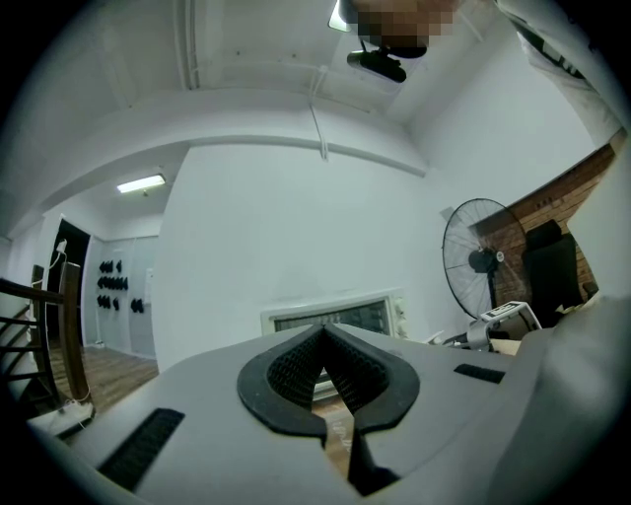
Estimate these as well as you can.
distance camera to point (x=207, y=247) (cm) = 61.9
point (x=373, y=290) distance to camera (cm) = 78.6
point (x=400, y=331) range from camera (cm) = 36.3
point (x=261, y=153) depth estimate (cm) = 86.6
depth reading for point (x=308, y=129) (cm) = 99.9
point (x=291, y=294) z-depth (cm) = 66.6
